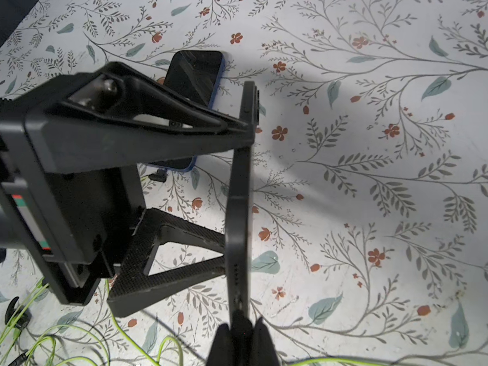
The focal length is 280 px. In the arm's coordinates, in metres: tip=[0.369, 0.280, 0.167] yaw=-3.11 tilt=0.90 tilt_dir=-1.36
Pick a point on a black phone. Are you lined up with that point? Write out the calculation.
Black phone: pixel (193, 75)
Going straight down, the gripper lands at: (247, 341)
Offset right in the image ~ -0.094 m
Offset up in the image ~ 0.250 m
Image right, in the arm's axes = (cos(yaw), sin(yaw)) = (cos(-3.11), sin(-3.11)) = (-1.000, -0.032)
Image up, in the arm's axes = (-sin(yaw), cos(yaw)) = (0.032, -1.000)
Move = offset right * image right + offset up * image up = -0.094 * (-1.000, -0.032) + 0.250 * (0.032, -1.000) = (0.102, -0.247) m
Target = tip + move = (0.369, 0.280) + (0.102, -0.247) = (0.471, 0.033) m
Distance to move = sqrt(0.102**2 + (-0.247)**2) = 0.267 m
Lined up (within 0.02 m)? 0.267 >= 0.02, so no
